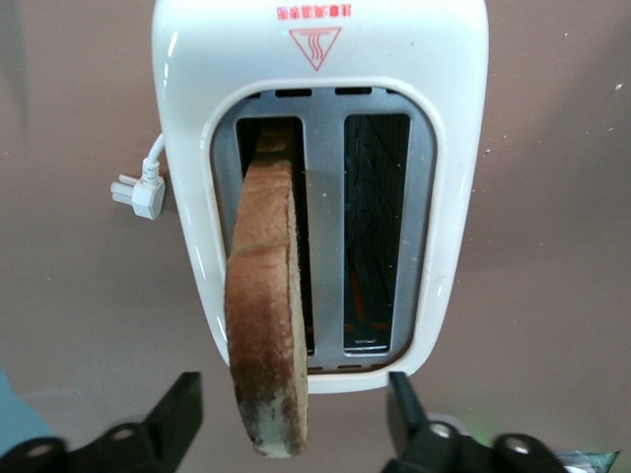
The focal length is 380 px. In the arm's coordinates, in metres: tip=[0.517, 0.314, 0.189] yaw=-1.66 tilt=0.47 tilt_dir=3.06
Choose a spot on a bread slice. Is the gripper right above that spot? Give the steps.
Bread slice: pixel (263, 303)
Spot straight below the gripper: (294, 385)
Gap right in the image ~ -0.004 m
Gap up in the image ~ 0.069 m
Image right, in the arm's axes = (cos(yaw), sin(yaw)) = (cos(-1.66), sin(-1.66)) = (-0.089, -0.996)
Image up, in the arm's axes = (-sin(yaw), cos(yaw)) = (0.996, -0.089)
Move = gap right * image right + gap up * image up = -0.004 * (-0.089, -0.996) + 0.069 * (0.996, -0.089) = (0.069, -0.002) m
Target = tip + move = (0.517, 0.314) + (0.069, -0.002) = (0.586, 0.312) m
Length of the move = sqrt(0.069**2 + (-0.002)**2) = 0.069 m
Lined up (within 0.02 m)? 0.069 >= 0.02, so no
